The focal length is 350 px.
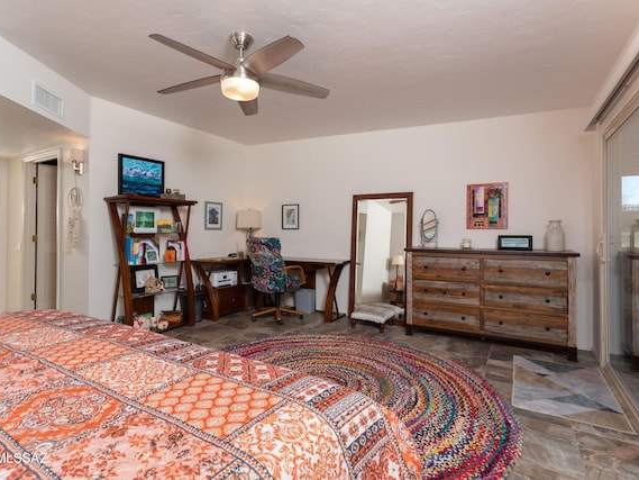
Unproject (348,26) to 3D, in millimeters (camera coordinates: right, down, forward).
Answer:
(188, -1396, 2306)

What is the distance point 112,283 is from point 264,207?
2.43m

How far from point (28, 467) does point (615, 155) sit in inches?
147

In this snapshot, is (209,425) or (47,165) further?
(47,165)

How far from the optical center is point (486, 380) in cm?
277

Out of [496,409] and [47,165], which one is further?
[47,165]

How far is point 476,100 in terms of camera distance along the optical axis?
355 cm

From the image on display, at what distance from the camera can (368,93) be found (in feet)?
11.2

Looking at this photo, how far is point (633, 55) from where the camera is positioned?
2028mm

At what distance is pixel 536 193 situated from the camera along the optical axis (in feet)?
12.7

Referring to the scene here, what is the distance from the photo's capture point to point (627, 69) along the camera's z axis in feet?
7.08

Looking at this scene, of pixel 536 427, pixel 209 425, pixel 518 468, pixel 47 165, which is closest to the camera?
pixel 209 425

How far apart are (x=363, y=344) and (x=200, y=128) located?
135 inches

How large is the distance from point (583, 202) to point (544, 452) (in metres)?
2.82

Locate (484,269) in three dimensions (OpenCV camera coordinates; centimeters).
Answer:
(169, 30, 365)

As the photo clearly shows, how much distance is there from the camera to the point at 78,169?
3.64m

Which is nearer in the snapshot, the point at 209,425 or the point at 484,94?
the point at 209,425

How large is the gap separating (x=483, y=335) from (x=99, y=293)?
4.04 metres

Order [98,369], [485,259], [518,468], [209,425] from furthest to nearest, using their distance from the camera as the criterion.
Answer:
[485,259] > [518,468] > [98,369] > [209,425]

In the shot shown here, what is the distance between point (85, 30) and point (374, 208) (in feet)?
11.3

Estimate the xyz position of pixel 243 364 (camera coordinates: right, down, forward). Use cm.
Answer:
(-26, 41, 116)

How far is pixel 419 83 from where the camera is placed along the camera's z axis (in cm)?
318

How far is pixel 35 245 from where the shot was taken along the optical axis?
455 cm
